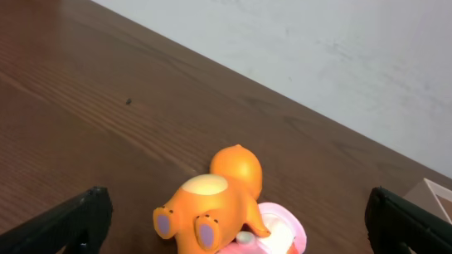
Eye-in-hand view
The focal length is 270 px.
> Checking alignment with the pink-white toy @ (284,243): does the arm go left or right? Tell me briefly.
Should be right.
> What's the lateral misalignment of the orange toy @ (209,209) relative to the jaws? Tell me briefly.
0.019 metres left, roughly.
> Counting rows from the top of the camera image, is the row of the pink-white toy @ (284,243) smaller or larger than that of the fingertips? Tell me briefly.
The row number is larger for the pink-white toy @ (284,243).
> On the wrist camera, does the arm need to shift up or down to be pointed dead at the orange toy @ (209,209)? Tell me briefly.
That's a move down.
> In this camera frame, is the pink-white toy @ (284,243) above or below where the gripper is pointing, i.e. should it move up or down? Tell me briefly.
It has to go down to point at the pink-white toy @ (284,243).
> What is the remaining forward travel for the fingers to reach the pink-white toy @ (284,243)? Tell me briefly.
Approximately 0.089 metres.
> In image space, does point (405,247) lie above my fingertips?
No.
